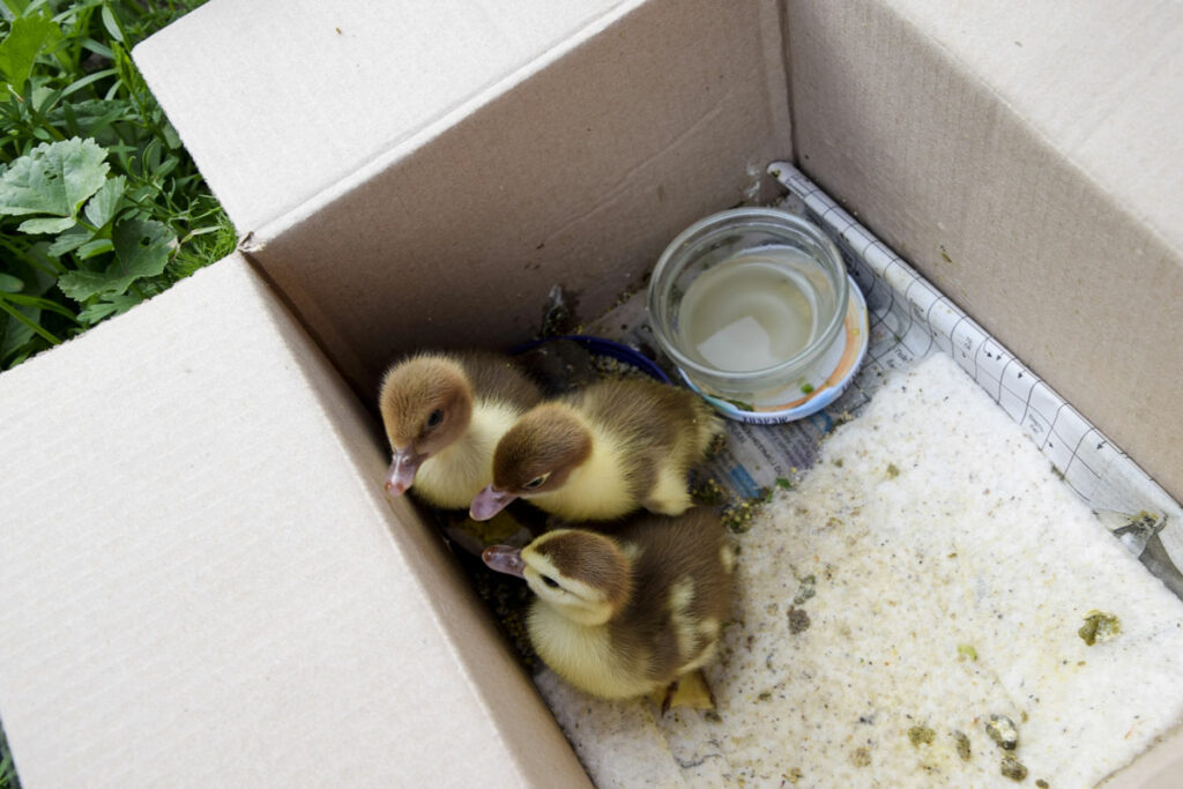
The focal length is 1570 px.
Does the glass jar fall at a range of less than 60 centimetres from the camera?

No.

How far away from the viewer does the brown and yellow duckling at 629,602 sit (cm)? Round it.

69 centimetres.

camera to the spot at pixel 1018,508 distance pls
Use cm. Round it.

74 centimetres.

From the camera, how far is the spot at pixel 627,654 (cm)? Round it.

69 centimetres.

